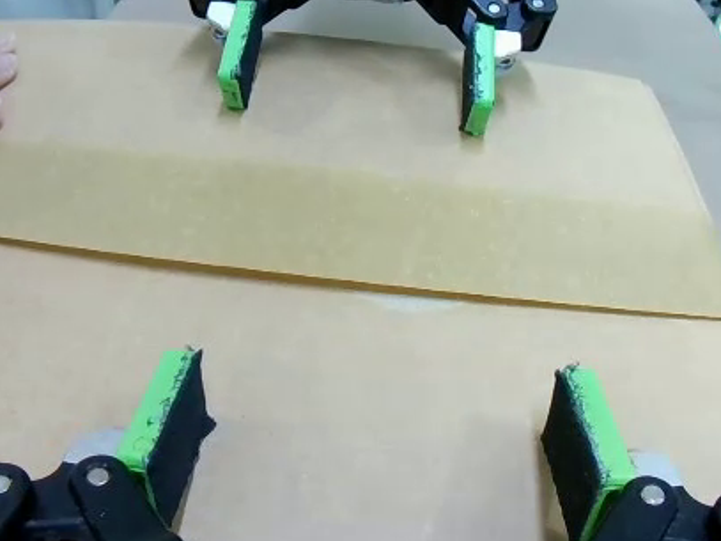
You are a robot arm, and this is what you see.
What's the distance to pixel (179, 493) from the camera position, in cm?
About 11.7 cm.
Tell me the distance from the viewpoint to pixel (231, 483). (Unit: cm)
I'd say 13.5 cm.
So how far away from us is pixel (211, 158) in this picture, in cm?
Looks like 21.6 cm.
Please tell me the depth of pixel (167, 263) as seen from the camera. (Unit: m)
I'd say 0.180 m.
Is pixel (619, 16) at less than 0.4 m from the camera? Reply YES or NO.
NO
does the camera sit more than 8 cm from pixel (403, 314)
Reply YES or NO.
YES
